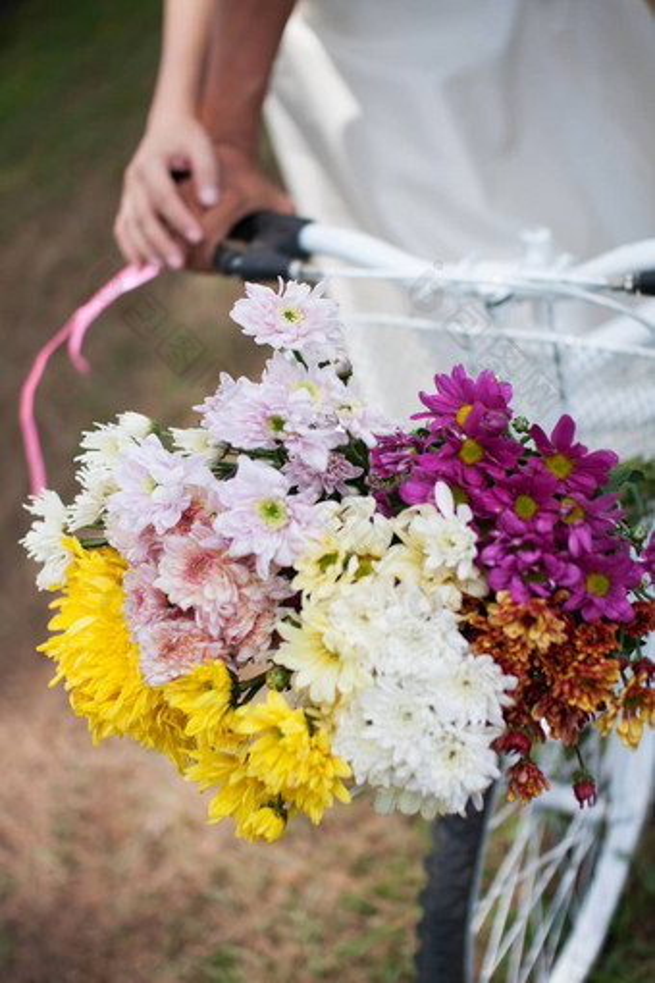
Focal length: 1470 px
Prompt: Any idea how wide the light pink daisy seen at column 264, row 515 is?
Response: I'd put it at 63 millimetres.

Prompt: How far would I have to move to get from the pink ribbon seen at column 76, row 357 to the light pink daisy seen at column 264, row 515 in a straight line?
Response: roughly 523 millimetres

